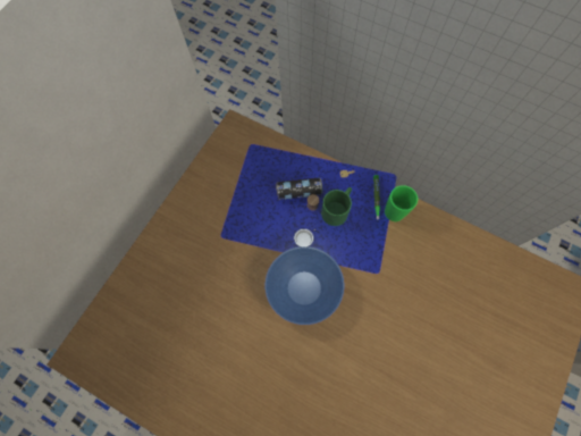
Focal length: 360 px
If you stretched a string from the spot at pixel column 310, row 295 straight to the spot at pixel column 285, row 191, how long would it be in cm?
Roughly 31 cm.

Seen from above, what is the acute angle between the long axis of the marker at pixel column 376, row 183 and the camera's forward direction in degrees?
Roughly 5°.

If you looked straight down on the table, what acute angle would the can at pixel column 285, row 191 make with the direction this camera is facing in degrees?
Roughly 87°.

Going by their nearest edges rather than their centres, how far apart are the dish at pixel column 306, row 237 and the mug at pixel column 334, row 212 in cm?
Roughly 6 cm.

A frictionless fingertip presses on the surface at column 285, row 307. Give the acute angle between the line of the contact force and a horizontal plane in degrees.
Roughly 46°.

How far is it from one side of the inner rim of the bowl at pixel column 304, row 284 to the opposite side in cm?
Roughly 20 cm.

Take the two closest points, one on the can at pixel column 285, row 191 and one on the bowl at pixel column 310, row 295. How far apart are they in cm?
Roughly 17 cm.

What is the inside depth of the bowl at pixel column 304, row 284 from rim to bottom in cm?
Roughly 5 cm.

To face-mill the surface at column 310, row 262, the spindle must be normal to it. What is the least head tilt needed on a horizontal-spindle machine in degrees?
Roughly 49°.

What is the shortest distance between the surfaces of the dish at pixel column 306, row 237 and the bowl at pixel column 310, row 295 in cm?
Roughly 3 cm.

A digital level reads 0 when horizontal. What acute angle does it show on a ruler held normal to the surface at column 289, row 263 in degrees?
Roughly 47°.

